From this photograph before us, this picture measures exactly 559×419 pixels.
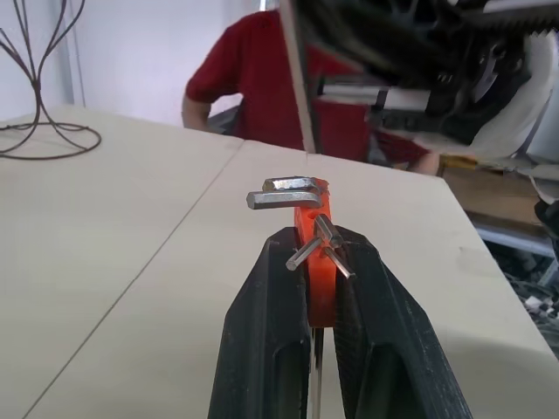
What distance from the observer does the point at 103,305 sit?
0.919 feet

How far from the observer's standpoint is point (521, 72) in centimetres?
11.9

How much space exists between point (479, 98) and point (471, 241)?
1.305ft

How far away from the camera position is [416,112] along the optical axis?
0.126 metres

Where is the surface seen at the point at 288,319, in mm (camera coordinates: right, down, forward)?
(1, 19, 61)

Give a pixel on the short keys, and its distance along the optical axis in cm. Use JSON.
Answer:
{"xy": [318, 243], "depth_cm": 7.6}

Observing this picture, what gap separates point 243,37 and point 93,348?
2.515 feet

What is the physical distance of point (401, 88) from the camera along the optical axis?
0.394 ft

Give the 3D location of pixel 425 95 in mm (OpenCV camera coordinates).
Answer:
(51, -41, 121)

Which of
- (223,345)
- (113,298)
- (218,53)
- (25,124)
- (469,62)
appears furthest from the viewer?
(218,53)

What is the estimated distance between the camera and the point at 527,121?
134 millimetres

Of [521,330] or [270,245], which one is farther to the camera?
[521,330]

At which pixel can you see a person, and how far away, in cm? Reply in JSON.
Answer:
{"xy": [262, 78], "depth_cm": 81.9}

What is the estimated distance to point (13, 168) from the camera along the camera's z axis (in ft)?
1.472

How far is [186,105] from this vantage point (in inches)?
35.22

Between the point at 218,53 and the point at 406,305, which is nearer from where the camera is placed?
the point at 406,305

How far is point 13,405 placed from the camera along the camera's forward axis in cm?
20.8

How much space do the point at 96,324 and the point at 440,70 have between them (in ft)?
0.925

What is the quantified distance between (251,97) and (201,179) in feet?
1.359
